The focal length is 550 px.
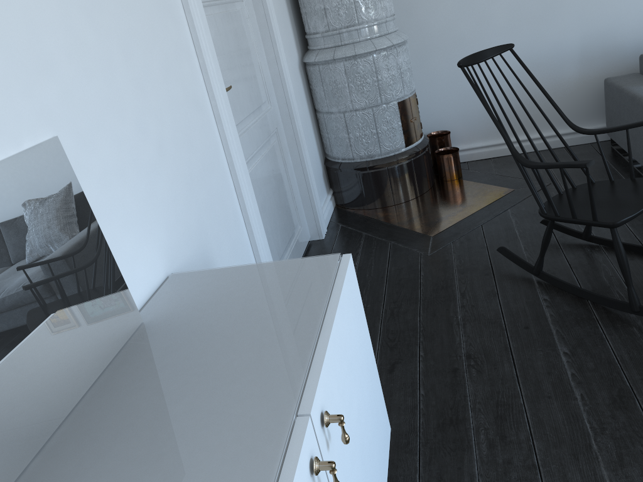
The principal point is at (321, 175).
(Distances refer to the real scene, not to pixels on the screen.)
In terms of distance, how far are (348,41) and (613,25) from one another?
6.02 feet

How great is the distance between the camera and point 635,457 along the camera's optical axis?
1567 mm

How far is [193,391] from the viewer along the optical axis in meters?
9.33

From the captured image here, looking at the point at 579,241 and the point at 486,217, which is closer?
the point at 579,241

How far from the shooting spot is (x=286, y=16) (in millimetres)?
3463

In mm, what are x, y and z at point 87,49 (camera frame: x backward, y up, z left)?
(-1432, 324, 606)

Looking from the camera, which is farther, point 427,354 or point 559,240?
point 559,240

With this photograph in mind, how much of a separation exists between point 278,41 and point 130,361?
8.14m

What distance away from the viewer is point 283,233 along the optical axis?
293cm

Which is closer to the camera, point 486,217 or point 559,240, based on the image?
point 559,240

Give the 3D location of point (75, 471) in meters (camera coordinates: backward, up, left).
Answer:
(-8.21, -4.41, 3.65)

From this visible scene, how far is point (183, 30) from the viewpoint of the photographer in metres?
2.00

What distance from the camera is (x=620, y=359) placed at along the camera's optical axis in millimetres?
1929

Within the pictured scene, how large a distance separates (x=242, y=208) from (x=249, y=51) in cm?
96

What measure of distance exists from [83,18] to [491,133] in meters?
3.27

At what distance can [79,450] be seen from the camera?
8.42m

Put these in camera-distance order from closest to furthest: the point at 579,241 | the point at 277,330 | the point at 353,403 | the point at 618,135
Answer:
the point at 353,403 < the point at 579,241 < the point at 618,135 < the point at 277,330

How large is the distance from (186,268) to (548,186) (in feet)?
8.22

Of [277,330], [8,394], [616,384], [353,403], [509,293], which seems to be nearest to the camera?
[8,394]

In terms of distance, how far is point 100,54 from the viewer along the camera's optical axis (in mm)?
1482

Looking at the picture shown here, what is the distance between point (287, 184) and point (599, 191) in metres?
1.58

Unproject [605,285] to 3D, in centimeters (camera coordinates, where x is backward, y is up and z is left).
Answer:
(-235, -47, -121)

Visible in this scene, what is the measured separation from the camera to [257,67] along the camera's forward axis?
2.92 metres
